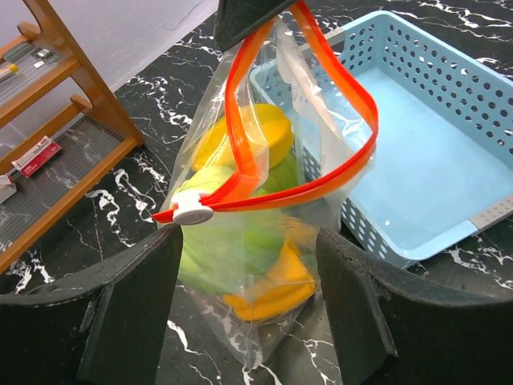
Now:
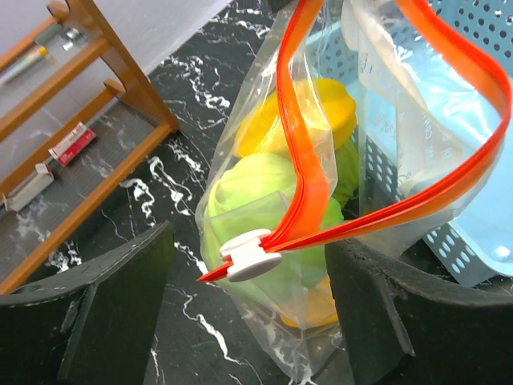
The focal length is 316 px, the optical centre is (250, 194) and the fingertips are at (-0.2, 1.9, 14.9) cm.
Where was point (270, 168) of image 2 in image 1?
[222, 178]
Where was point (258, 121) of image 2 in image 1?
[210, 138]
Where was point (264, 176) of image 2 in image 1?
[217, 184]
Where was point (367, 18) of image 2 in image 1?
[292, 60]
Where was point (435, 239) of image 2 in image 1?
[364, 236]
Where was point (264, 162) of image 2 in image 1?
[217, 173]
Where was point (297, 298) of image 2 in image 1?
[245, 283]
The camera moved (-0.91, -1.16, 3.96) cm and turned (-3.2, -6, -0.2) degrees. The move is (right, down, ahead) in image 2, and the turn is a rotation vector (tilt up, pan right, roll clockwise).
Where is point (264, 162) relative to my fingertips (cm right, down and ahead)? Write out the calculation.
Match in image 1: (217, 173)
Lens distortion: small
Without the rotation = (217, 173) rotated by (3.2, 6, 0.2) degrees = (250, 155)
Disparity in x = 250 - 264 = -14 px
Pixels from centre = 250 - 250 = 0 px
Depth = (focal length × move right - pixels from centre × move ahead) / disparity = (316 × (-0.91) - 0 × 3.96) / (-14) = (-287.56 - 0) / (-14) = -287.56 / (-14) = 20.5 cm
Right of the camera = (x - centre x) × depth / focal length = (264 - 250) × 20.5 / 316 = 0.9 cm
Down from the camera = (y - centre y) × depth / focal length = (162 - 194) × 20.5 / 316 = -2.1 cm
From the fingertips = (right, down, depth) - fingertips = (0.9, -2.1, 20.5) - (-0.2, 1.9, 14.9) = (1.1, -4.0, 5.6) cm
Between the fingers? no
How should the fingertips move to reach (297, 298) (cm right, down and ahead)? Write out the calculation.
Match in image 1: (245, 283)
Lens distortion: small
Without the rotation = (245, 283) rotated by (3.2, 6, 0.2) degrees = (278, 265)
Disparity in y = 265 - 298 = -33 px
Pixels from centre = 265 - 194 = 71 px
Depth = (focal length × move down - pixels from centre × move ahead) / disparity = (316 × (-1.16) - 71 × 3.96) / (-33) = (-366.56 - 281.16) / (-33) = -647.72 / (-33) = 19.6 cm
Right of the camera = (x - centre x) × depth / focal length = (297 - 250) × 19.6 / 316 = 2.9 cm
Down from the camera = (y - centre y) × depth / focal length = (298 - 194) × 19.6 / 316 = 6.5 cm
From the fingertips = (right, down, depth) - fingertips = (2.9, 6.5, 19.6) - (-0.2, 1.9, 14.9) = (3.1, 4.6, 4.7) cm
Between the fingers? no
